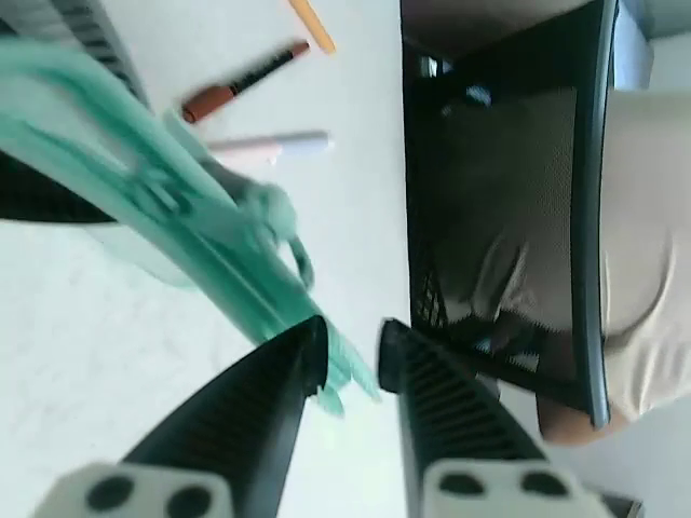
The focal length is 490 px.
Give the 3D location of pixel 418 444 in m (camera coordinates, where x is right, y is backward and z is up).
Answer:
(0.011, -0.087, -0.033)

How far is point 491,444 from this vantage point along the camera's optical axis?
8.5 cm

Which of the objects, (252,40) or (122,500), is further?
(252,40)

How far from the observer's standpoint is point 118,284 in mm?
293

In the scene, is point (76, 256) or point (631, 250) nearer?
point (76, 256)

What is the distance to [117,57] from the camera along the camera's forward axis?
0.948ft

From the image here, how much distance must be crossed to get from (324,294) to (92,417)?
0.199 m

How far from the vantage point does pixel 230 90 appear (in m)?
0.343

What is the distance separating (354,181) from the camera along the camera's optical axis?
1.500 feet

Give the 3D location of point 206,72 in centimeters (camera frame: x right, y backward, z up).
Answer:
(-10.2, -33.5, 12.8)

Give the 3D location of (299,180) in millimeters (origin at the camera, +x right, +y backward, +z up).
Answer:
(-46, -402, 65)

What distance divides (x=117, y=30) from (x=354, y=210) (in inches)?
9.32

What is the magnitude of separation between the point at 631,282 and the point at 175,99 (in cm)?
55.0

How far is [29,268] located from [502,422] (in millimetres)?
261

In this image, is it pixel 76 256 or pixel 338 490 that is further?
pixel 338 490

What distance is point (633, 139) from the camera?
0.580m

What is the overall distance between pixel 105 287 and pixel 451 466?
0.871ft

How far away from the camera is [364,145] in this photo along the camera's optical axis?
467 millimetres

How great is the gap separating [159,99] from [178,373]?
0.177 m

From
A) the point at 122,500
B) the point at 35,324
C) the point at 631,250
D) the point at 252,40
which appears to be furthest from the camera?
the point at 631,250

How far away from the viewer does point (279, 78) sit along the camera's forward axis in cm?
38.5

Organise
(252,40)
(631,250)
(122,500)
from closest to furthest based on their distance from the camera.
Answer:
(122,500) → (252,40) → (631,250)

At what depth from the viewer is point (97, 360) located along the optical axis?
0.285 meters
